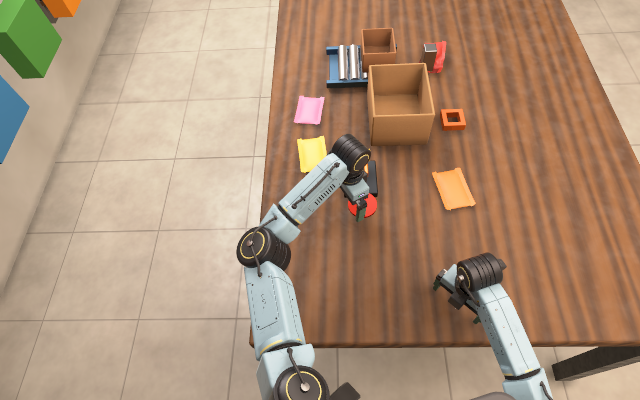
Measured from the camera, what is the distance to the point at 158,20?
2980mm

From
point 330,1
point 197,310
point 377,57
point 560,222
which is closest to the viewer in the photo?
point 560,222

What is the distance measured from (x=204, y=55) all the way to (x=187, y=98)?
1.284 feet

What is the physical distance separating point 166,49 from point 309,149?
2.006 meters

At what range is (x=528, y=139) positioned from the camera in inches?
51.23

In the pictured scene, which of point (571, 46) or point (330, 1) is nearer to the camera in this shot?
point (571, 46)

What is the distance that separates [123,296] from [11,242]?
25.98 inches

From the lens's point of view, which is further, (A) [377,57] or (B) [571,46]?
(B) [571,46]

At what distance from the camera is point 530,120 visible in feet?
4.394

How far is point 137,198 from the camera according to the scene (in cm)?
220.7

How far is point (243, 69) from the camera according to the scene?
8.758 feet

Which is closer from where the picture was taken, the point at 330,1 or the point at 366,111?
the point at 366,111

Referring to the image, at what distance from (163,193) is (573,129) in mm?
1887

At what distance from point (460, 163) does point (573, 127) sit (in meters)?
0.397

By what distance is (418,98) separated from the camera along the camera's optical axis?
1.398 metres

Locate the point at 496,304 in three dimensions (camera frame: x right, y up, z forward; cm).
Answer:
(34.4, -20.4, 80.4)

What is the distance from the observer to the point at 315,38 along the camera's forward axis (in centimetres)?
160.3

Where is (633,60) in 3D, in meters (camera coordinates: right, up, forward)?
(1.913, 0.851, 2.516)

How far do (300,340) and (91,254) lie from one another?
168.3 centimetres

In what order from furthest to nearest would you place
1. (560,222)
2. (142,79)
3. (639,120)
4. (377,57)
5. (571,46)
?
(142,79), (639,120), (571,46), (377,57), (560,222)

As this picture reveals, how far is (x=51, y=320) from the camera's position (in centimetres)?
189.3

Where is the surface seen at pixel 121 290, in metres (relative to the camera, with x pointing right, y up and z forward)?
(-0.937, -0.427, 1.947)

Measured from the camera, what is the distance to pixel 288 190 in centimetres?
125.5
